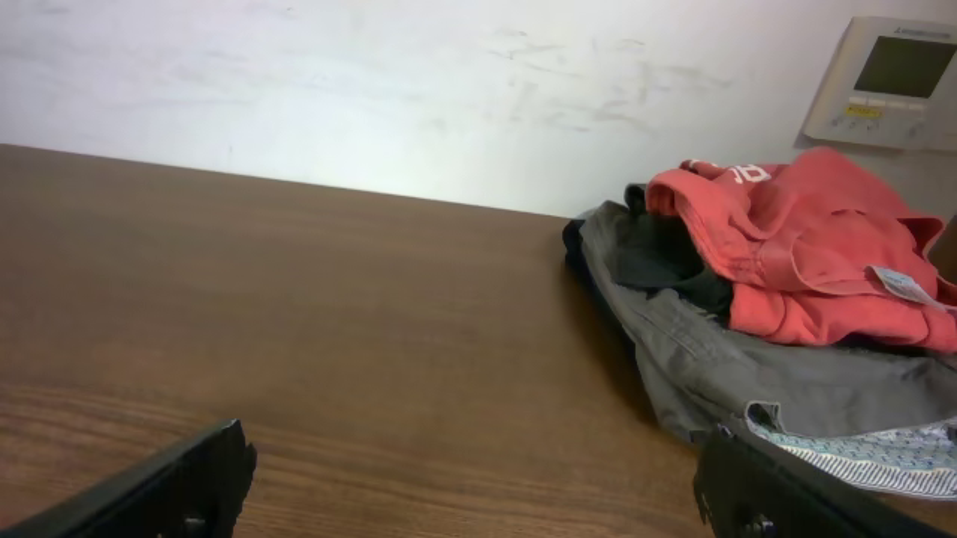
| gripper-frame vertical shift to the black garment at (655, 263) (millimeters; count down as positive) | 83 |
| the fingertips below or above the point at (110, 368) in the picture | below |
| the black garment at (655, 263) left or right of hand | right |
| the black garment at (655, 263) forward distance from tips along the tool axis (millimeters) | 273 |
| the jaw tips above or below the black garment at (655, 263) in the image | below |
